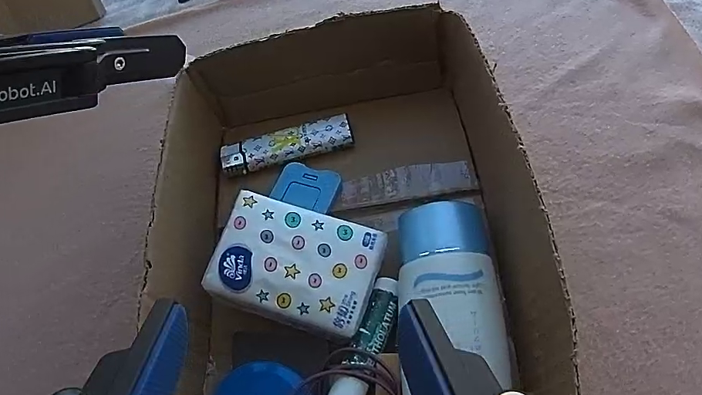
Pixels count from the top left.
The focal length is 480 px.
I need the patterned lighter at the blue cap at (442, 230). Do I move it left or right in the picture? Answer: right
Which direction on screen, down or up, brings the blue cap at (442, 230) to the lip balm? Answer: down
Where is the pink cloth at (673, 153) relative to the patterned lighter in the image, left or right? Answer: right
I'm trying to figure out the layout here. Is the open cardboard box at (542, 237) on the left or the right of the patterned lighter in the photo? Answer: right
